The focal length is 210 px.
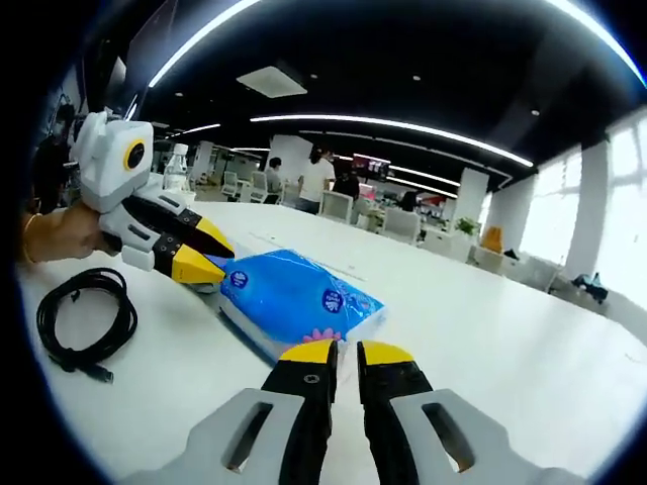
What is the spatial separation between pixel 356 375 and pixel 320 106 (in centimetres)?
489.2

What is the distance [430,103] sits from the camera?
9.429 feet

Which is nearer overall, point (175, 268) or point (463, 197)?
point (175, 268)

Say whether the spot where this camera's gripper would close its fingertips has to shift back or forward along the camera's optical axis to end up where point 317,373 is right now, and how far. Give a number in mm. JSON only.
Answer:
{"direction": "back", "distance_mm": 52}

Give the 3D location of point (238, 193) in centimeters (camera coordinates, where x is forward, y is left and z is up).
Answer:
(418.6, 232.1, 114.8)

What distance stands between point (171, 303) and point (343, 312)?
0.178 metres

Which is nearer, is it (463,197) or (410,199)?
(410,199)

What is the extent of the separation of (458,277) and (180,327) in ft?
2.130

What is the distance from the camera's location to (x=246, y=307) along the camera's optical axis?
0.157 meters

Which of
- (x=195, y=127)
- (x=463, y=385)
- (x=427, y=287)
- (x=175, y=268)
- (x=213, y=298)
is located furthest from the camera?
(x=195, y=127)

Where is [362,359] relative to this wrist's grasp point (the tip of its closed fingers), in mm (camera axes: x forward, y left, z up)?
(-38, 3, 3)

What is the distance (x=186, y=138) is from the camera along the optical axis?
435.2cm

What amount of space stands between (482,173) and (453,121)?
2.219 m

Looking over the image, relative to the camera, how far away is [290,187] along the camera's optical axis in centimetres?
352.7

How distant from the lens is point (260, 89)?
3.049m

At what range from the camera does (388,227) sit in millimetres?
3046

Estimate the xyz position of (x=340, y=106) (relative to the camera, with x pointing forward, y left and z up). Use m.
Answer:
(3.795, 0.087, 2.906)

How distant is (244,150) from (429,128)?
445.0 cm

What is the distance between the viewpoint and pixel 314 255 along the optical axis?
0.447m

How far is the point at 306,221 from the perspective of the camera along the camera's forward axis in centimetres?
82.4

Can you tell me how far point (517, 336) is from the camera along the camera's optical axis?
10.21 inches

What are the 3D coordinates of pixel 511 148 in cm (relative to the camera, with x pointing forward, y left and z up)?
(301.1, -335.7, 197.6)

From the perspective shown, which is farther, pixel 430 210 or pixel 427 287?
pixel 430 210

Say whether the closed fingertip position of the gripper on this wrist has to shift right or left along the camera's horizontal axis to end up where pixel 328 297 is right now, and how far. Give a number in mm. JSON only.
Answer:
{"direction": "left", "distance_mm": 23}

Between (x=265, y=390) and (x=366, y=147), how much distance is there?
5543mm

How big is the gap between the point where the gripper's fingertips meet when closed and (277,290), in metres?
0.075

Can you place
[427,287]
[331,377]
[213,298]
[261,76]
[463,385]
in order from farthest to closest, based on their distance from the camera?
[261,76] > [427,287] > [213,298] > [463,385] > [331,377]
